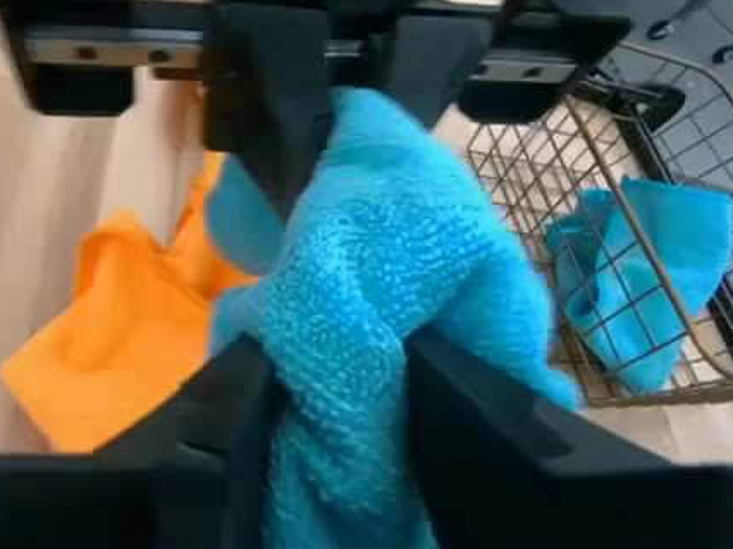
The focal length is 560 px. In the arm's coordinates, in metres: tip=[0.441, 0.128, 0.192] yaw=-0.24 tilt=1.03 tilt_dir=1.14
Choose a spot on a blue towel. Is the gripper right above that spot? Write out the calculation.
Blue towel: at (398, 257)
Going straight down, the gripper lands at: (344, 338)
Offset right in the picture ≈ -0.002 m
Offset up in the picture ≈ 0.000 m
Picture right, in the arm's axes = (cos(yaw), sin(yaw)) = (cos(-0.24), sin(-0.24)) = (0.971, -0.238)
Picture up, in the arm's axes = (-sin(yaw), cos(yaw)) = (0.238, 0.971)
Move = offset right × picture right + offset up × picture up = -0.002 × (0.971, -0.238) + 0.000 × (0.238, 0.971) = (-0.002, 0.000) m
Goal = tip + move = (0.441, 0.128) + (-0.002, 0.000) = (0.439, 0.128) m
Length of the move = √((-0.002)² + 0.000²) = 0.002 m
Lined up (within 0.02 m)? 0.002 < 0.02, so yes
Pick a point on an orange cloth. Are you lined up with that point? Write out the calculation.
Orange cloth: at (107, 360)
Going straight down, the gripper lands at: (344, 338)
Offset right in the picture ≈ -0.048 m
Offset up in the picture ≈ 0.055 m (measured in the arm's xy plane; from this camera angle, the point appears below the landing spot)
Picture right, in the arm's axes = (cos(yaw), sin(yaw)) = (cos(-0.24), sin(-0.24)) = (0.971, -0.238)
Picture up, in the arm's axes = (-sin(yaw), cos(yaw)) = (0.238, 0.971)
Move = offset right × picture right + offset up × picture up = -0.048 × (0.971, -0.238) + 0.055 × (0.238, 0.971) = (-0.034, 0.065) m
Goal = tip + move = (0.441, 0.128) + (-0.034, 0.065) = (0.407, 0.193) m
Length of the move = √((-0.034)² + 0.065²) = 0.073 m
Lined up (within 0.02 m)? 0.073 ≥ 0.02, so no
